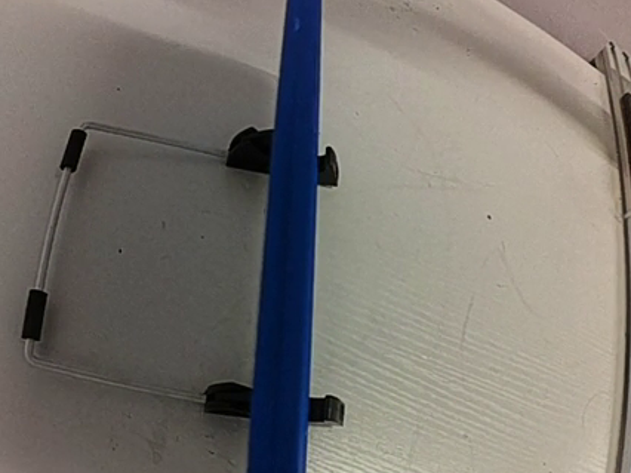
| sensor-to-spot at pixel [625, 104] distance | 530 mm |
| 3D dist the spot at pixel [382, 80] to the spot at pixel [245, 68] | 118 mm |
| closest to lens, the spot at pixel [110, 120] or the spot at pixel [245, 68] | The spot at pixel [110, 120] |
